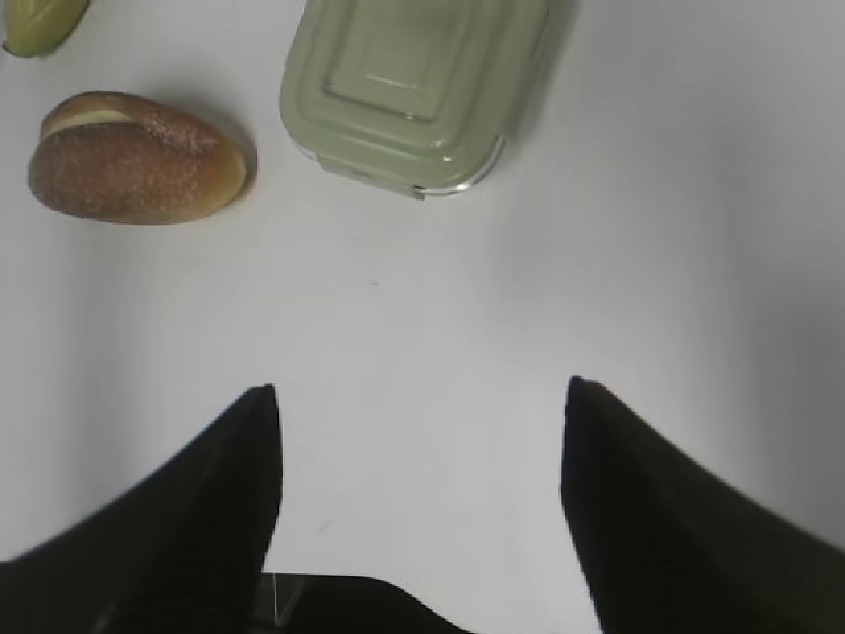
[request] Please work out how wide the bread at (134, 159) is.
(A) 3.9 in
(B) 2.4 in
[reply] (B) 2.4 in
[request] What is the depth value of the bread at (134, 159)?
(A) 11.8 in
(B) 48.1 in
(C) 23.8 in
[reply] (A) 11.8 in
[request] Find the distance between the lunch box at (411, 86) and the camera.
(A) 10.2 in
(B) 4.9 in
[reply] (A) 10.2 in
